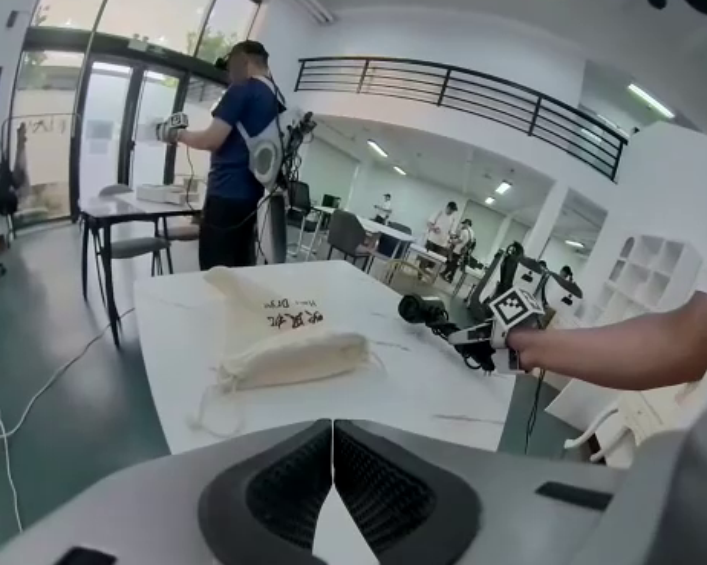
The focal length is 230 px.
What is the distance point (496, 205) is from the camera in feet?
16.28

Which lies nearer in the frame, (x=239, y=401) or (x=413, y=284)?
(x=239, y=401)

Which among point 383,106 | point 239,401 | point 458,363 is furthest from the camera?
point 383,106

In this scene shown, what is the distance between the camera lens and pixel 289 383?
314 mm

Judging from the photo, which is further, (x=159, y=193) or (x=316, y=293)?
(x=159, y=193)

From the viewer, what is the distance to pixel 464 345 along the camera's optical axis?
0.49 meters

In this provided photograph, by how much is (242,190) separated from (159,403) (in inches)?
41.23

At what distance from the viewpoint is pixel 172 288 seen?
0.41 meters

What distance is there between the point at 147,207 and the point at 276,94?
904 millimetres

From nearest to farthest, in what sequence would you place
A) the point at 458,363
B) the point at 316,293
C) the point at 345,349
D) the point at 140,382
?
the point at 345,349 < the point at 458,363 < the point at 316,293 < the point at 140,382

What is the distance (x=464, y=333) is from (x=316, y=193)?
19.596ft

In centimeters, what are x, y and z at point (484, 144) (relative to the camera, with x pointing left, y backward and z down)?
(-208.6, -322.2, -220.3)

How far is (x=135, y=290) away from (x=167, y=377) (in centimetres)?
26.2

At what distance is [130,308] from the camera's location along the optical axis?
1216 millimetres

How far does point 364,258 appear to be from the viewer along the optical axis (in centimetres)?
279.6

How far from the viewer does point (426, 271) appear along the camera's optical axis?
445.6cm

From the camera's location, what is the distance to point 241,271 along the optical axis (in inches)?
22.75

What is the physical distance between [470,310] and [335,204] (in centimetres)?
402.7

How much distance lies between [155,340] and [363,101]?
4951mm

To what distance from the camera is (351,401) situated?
1.055 feet

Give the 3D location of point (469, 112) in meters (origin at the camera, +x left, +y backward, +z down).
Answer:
(-1.904, -3.201, -2.780)

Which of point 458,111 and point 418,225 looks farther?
point 418,225

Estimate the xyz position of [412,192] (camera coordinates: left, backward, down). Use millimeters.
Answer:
(-1441, -5477, -2202)
